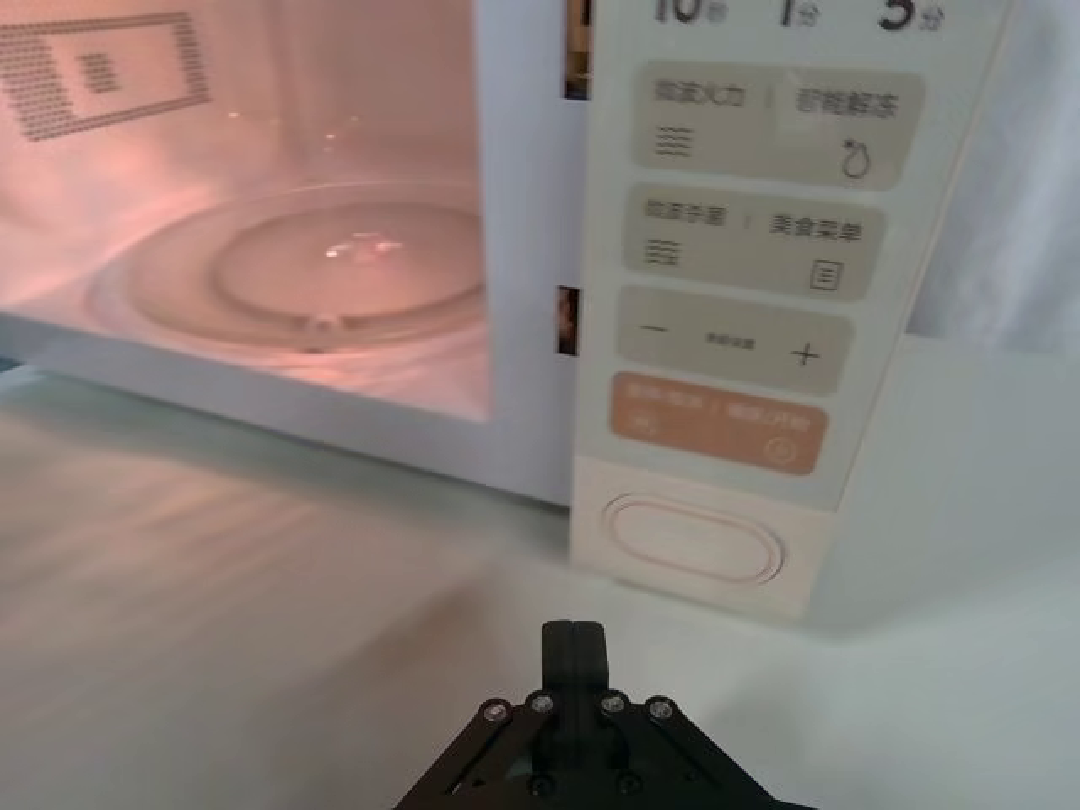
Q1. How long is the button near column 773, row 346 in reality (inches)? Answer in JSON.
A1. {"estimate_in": 2}

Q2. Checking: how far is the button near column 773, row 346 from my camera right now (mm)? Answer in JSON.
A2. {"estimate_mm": 168}

